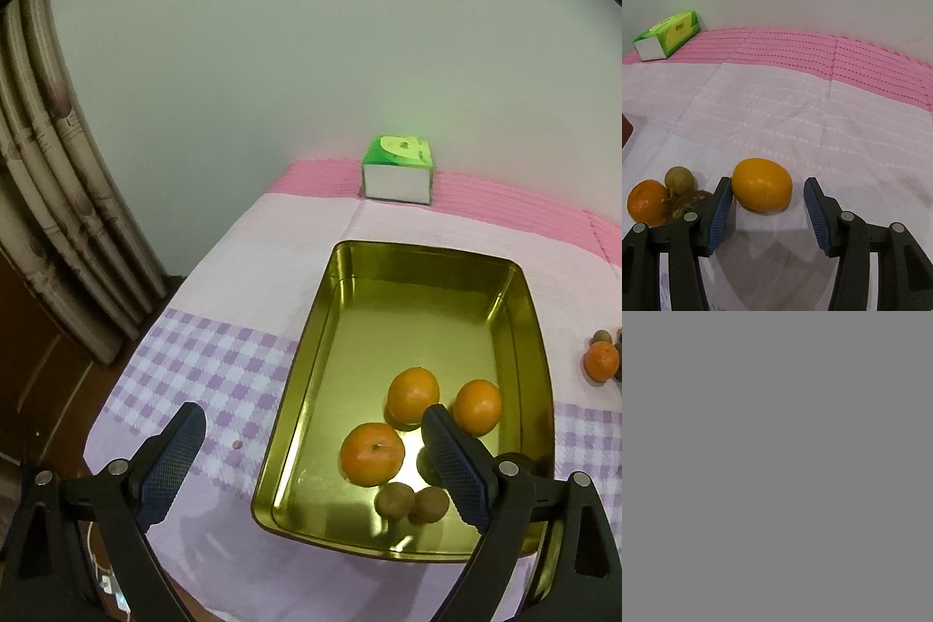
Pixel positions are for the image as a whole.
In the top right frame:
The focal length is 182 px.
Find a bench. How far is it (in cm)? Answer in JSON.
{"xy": [799, 100], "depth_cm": 18.5}
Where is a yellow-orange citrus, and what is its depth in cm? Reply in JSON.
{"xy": [762, 189], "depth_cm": 10.3}
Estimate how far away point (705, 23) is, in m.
0.35
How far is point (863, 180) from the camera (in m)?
0.13
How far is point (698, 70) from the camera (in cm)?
24.7
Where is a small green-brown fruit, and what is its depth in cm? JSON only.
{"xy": [679, 180], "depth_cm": 12.0}
